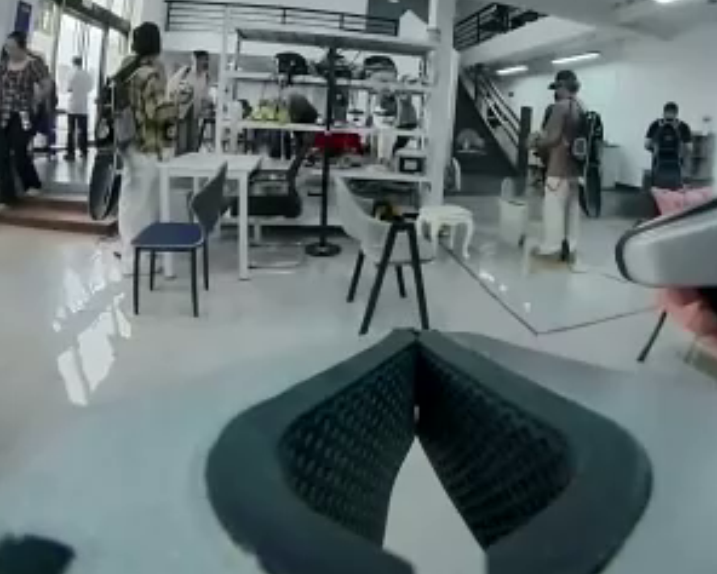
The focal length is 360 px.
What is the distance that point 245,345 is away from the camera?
1876 mm

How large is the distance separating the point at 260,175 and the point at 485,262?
6.662 ft

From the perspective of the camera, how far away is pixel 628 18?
2.883m

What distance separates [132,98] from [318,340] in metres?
1.867

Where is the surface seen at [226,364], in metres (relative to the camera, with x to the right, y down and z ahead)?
(-0.592, 0.368, 1.727)

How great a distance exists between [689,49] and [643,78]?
0.808 m

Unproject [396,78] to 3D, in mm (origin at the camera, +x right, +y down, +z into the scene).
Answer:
(301, -1788, 2805)

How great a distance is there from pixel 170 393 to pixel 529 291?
2.173 meters

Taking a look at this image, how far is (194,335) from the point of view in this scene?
1.909 metres

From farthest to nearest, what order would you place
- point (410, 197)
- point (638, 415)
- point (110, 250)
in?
point (410, 197) > point (110, 250) > point (638, 415)

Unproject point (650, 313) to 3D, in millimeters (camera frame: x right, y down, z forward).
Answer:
(1851, 308, 2038)

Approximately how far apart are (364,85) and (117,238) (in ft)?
8.335

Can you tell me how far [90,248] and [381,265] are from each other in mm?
2467

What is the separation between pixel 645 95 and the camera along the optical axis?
12.411ft

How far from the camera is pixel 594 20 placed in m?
3.088

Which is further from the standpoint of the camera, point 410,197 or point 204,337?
point 410,197

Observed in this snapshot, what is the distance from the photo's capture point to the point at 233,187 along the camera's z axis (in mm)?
3039

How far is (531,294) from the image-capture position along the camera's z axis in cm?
241.0

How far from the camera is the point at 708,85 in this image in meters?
2.957

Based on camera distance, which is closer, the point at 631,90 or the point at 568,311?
the point at 568,311

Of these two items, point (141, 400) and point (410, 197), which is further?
point (410, 197)

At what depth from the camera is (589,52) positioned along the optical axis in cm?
410.5

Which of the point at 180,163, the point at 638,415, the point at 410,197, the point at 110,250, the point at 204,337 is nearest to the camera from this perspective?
the point at 638,415
